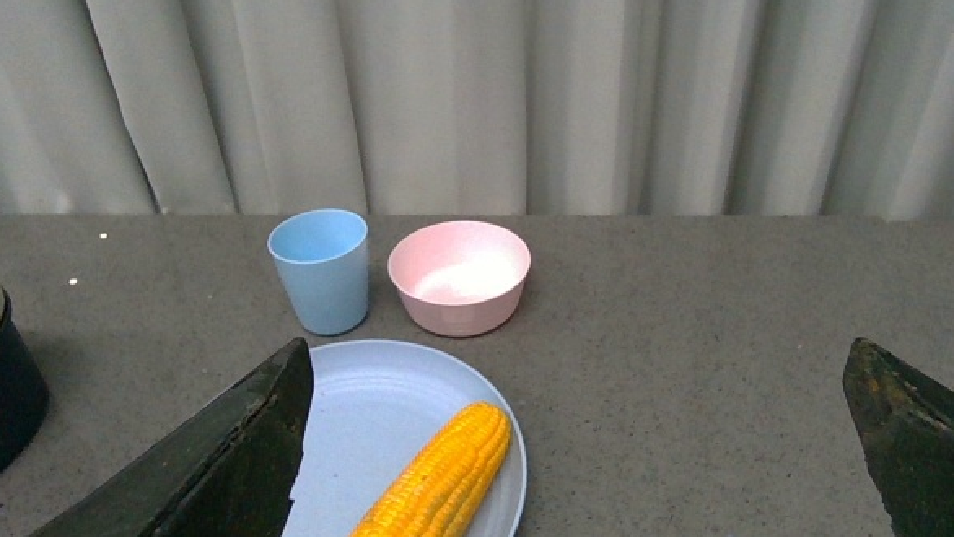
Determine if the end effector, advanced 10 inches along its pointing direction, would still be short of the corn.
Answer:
no
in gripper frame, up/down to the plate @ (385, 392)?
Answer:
down 11.2 inches
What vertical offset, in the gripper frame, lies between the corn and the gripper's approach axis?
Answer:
down 9.5 inches
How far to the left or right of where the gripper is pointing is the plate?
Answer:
left 4.1 inches
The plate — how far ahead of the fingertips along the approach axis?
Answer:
roughly 10.5 inches
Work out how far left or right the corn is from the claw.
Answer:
left 2.4 inches
